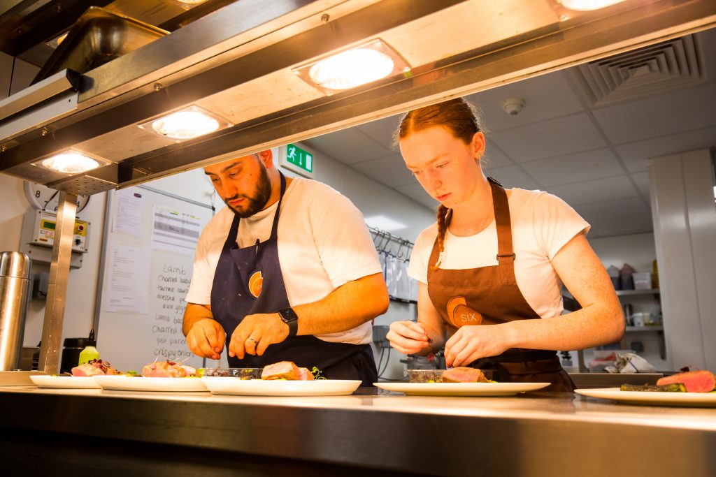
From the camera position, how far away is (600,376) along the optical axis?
13.5 ft

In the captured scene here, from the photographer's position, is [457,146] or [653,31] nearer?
[653,31]

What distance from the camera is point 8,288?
1.80 m

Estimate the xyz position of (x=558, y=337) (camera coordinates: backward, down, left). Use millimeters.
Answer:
(-1438, 252, -509)

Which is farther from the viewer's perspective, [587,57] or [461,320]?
[461,320]

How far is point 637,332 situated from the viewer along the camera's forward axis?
761 centimetres

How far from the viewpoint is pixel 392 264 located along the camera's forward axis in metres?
5.61

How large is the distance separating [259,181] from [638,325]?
6354 millimetres

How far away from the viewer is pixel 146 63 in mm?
1255

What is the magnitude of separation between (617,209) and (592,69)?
3.61 m

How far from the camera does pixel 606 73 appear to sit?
368cm

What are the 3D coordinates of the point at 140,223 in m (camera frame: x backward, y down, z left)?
(-3.34, -0.09, 1.28)

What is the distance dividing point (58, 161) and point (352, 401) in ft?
4.36

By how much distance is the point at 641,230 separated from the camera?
25.8ft

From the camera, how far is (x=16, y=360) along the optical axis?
178cm

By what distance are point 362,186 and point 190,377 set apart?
4.34 meters

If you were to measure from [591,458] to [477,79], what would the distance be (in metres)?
0.76

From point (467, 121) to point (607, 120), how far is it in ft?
10.0

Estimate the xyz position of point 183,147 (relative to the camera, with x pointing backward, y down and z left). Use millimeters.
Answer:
(-1666, -268, 514)

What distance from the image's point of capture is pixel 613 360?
21.1 feet

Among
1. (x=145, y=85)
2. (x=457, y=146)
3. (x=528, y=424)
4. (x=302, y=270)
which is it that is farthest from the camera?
(x=302, y=270)

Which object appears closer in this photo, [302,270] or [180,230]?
[302,270]

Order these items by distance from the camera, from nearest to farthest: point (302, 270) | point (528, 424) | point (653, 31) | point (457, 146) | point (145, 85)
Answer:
point (528, 424), point (653, 31), point (145, 85), point (457, 146), point (302, 270)
